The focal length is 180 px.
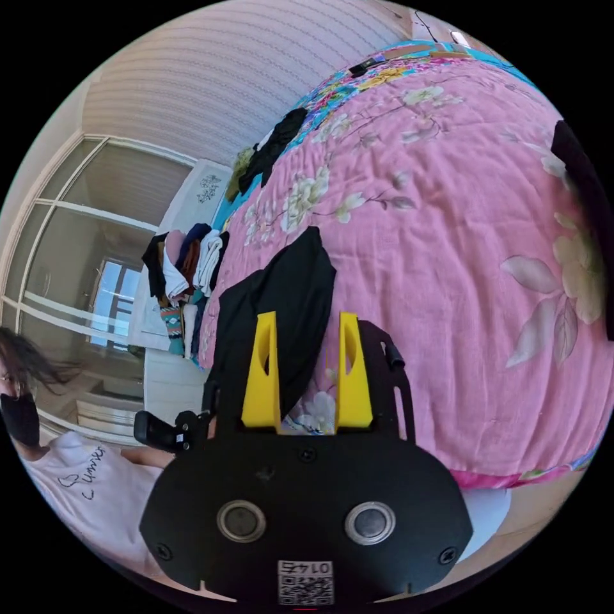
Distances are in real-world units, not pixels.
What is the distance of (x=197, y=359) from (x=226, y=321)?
2.464ft

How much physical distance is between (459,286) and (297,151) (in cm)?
64.3

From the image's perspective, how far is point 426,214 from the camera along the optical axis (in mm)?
154

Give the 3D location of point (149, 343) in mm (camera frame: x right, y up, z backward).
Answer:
(-1304, -244, -1121)

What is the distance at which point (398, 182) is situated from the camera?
7.30 inches

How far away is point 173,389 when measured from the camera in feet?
4.26

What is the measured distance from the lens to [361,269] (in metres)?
0.21

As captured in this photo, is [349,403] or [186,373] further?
[186,373]

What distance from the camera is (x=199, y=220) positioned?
1408 millimetres

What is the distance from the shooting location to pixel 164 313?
0.83m

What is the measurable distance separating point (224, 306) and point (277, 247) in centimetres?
24.4

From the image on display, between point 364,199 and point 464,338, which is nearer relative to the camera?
point 464,338

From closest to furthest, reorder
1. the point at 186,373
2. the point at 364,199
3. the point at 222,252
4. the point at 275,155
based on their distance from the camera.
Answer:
1. the point at 364,199
2. the point at 275,155
3. the point at 222,252
4. the point at 186,373

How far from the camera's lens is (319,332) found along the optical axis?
223 millimetres

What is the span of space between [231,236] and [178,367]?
4.335 feet

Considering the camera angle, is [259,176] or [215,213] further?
[215,213]

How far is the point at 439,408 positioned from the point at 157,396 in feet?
6.45

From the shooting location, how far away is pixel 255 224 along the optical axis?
57.9 cm

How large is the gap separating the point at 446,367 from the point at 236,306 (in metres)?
0.46

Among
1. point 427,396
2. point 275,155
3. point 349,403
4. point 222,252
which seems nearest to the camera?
point 349,403

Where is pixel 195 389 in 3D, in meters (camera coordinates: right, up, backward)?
(-1.085, -0.724, -1.431)

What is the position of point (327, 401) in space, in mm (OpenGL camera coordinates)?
(24, -113, -215)

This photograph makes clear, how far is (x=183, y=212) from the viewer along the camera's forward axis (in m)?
1.31
